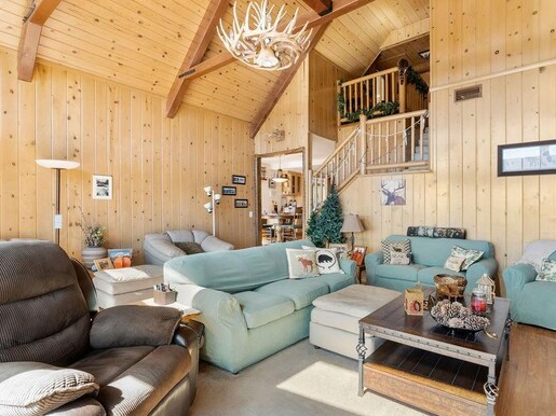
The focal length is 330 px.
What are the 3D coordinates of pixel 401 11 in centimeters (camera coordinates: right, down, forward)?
(248, -395, 656)

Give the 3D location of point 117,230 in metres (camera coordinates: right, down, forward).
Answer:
(-2.49, 0.35, 5.22)

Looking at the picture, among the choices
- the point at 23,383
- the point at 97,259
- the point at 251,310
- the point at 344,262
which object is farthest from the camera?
the point at 97,259

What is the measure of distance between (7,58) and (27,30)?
544mm

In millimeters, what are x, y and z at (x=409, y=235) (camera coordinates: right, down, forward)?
(2076, 435, 5083)

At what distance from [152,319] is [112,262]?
10.5ft

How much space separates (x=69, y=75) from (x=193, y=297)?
13.3 feet

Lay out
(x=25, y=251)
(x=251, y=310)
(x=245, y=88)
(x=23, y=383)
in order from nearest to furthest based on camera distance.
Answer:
(x=23, y=383), (x=25, y=251), (x=251, y=310), (x=245, y=88)

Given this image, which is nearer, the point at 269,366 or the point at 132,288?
the point at 269,366

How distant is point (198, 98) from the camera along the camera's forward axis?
6217 millimetres

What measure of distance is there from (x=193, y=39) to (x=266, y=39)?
296cm

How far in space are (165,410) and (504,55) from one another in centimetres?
562

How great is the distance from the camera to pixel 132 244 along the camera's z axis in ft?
17.7

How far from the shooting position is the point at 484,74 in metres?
4.65

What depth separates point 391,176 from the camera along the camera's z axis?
217 inches

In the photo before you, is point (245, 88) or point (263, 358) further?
point (245, 88)

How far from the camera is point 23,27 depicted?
4107mm

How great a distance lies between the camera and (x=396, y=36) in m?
7.21

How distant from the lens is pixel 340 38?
675 centimetres

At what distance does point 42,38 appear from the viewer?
14.1 feet

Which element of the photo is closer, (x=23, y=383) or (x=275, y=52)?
(x=23, y=383)

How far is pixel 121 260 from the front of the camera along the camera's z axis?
4.67 m

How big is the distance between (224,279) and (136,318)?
3.77 ft
